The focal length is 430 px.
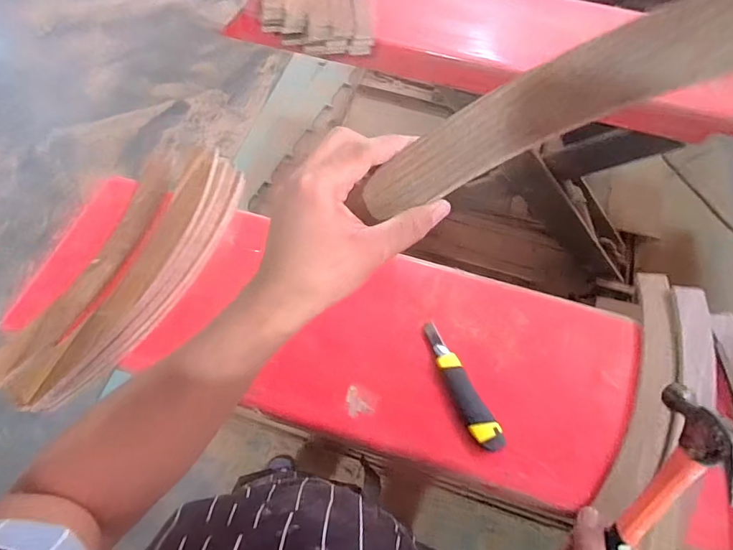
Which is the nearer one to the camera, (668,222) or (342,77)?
(668,222)

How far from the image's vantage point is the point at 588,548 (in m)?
0.355

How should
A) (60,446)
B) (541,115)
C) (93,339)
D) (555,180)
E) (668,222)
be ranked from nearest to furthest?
(541,115)
(60,446)
(93,339)
(555,180)
(668,222)

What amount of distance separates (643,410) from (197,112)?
2.231 meters

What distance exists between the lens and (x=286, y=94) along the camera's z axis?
219.5cm

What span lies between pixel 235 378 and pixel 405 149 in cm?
21.1

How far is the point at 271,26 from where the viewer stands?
3.038 ft

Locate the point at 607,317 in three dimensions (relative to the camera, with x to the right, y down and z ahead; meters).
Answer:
(0.382, 0.068, 0.673)

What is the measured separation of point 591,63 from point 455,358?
0.443 metres

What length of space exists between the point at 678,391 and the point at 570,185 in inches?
44.19

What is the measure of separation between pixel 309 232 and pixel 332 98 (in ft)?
6.863

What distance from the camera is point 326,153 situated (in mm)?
313

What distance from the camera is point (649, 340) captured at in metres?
0.646

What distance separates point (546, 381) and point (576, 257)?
44.49 inches

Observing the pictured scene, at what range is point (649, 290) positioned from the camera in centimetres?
67.3

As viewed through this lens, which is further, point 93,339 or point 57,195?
point 57,195

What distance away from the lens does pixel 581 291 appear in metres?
1.641

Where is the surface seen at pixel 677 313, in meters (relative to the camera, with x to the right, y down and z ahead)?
(0.476, 0.059, 0.650)

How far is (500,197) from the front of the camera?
175.8cm

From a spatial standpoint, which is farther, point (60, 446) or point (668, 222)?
point (668, 222)

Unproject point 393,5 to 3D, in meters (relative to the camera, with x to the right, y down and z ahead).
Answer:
(0.075, -0.757, 1.205)

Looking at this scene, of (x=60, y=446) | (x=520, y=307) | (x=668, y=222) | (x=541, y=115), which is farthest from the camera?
(x=668, y=222)

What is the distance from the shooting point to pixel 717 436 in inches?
12.17
